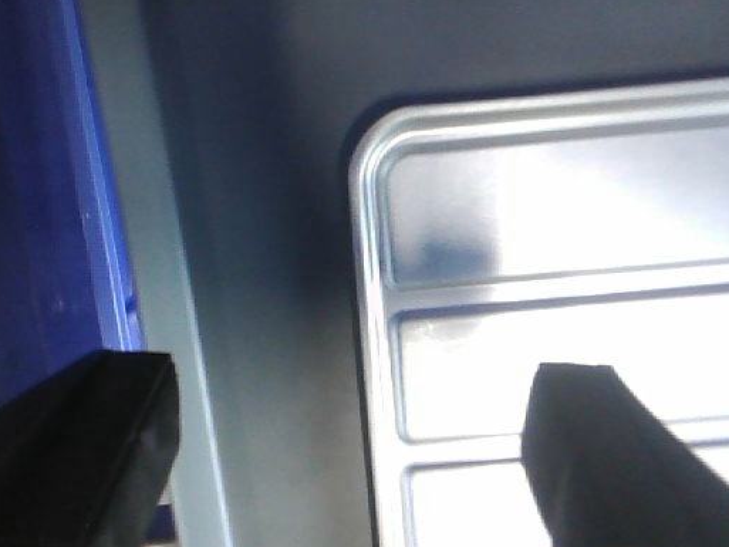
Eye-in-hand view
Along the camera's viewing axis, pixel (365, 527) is 18.8 centimeters out.
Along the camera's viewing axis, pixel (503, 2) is 14.8 centimeters out.
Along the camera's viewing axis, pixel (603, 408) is 10.2 centimeters out.
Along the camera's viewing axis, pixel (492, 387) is 17.4 centimeters out.
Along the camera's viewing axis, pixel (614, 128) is 15.8 centimeters out.
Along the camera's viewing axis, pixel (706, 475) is 8.7 centimeters out.
